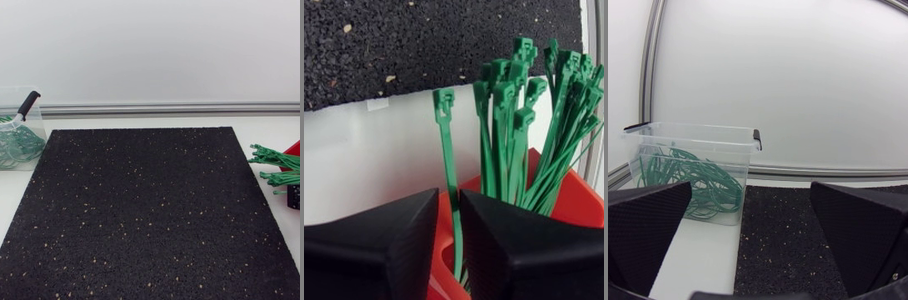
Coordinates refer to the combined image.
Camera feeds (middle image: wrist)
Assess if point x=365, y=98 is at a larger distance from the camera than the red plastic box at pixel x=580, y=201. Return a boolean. false
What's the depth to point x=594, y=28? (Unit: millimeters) 359 mm
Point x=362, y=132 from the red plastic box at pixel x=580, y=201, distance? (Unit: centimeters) 16.6 cm
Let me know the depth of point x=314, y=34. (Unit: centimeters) 10.0 cm
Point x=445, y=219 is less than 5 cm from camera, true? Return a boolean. false
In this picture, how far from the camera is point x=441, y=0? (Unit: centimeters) 14.3 cm
